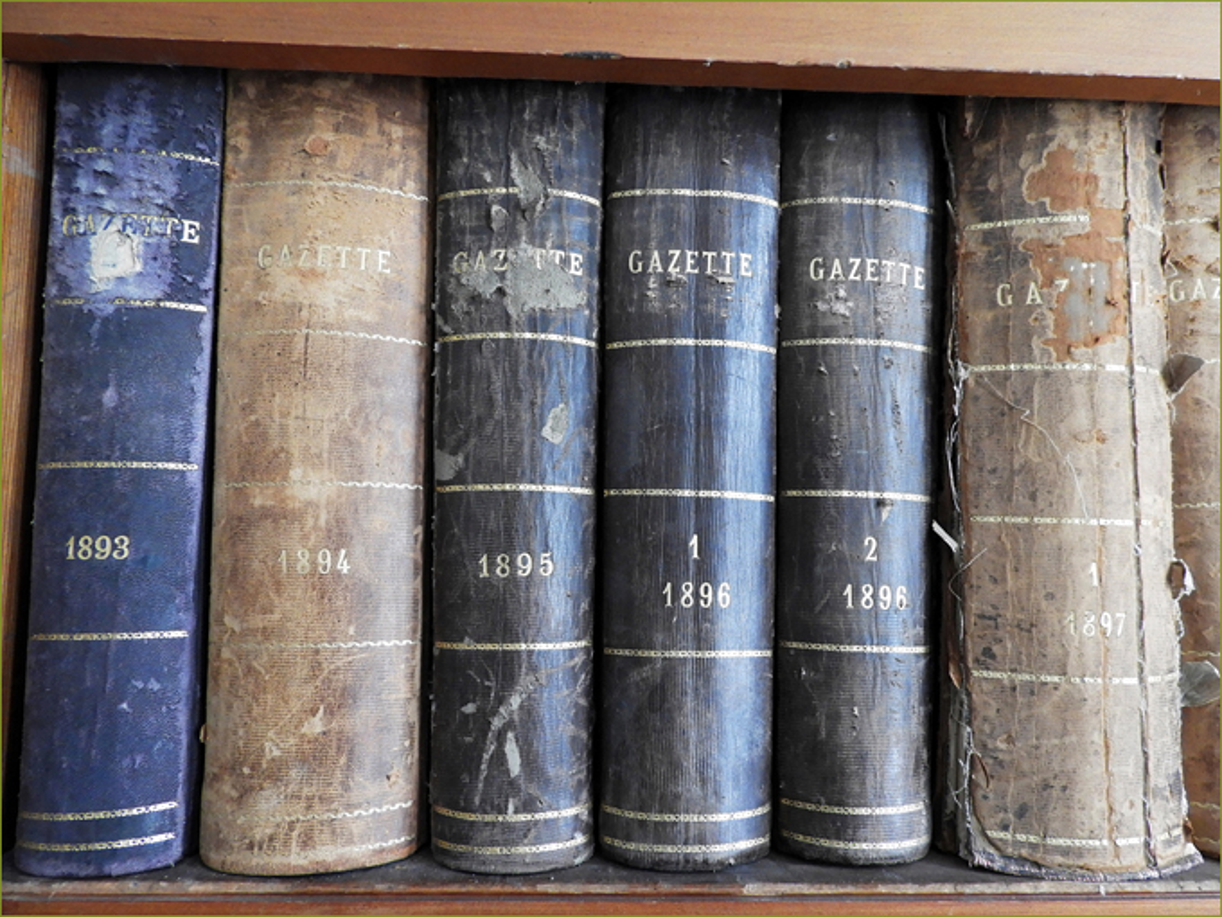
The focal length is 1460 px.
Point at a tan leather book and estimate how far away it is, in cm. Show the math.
Position in the image: (320, 477)
Endpoints: (309, 871), (331, 78)
Size in the image = sqrt((331 - 309)^2 + (871 - 78)^2) = 793 px
Actual size: about 31.6 cm
Depth = focal length * actual size / size in the image = 1460 * 31.6 / 793 = 58.2 cm
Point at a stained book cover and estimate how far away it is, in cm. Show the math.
Position in the image: (123, 475)
Endpoints: (101, 871), (137, 72)
Size in the image = sqrt((137 - 101)^2 + (871 - 72)^2) = 800 px
Actual size: about 31.4 cm
Depth = focal length * actual size / size in the image = 1460 * 31.4 / 800 = 57.3 cm
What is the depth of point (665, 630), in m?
0.582
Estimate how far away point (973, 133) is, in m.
0.612
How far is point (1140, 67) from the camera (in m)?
0.584
